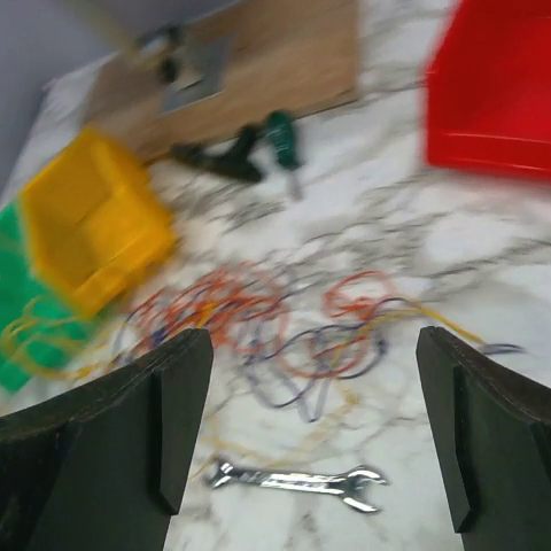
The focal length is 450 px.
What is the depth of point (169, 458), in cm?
11.0
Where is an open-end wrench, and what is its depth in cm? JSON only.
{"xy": [348, 484], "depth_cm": 30.4}
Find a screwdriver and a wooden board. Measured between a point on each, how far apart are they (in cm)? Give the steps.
Screwdriver: pixel (279, 131), depth ≈ 42.5 cm
Wooden board: pixel (295, 52), depth ≈ 48.5 cm
Gap across the image ≈ 10.6 cm
Depth gap = 48.5 - 42.5 = 6.0 cm
Total distance = √(gap across the image² + depth gap²) = √(10.6² + 6.0²) = 12.2 cm
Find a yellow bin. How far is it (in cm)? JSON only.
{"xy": [98, 229], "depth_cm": 54.5}
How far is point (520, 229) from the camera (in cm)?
31.7
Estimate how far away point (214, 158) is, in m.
0.46
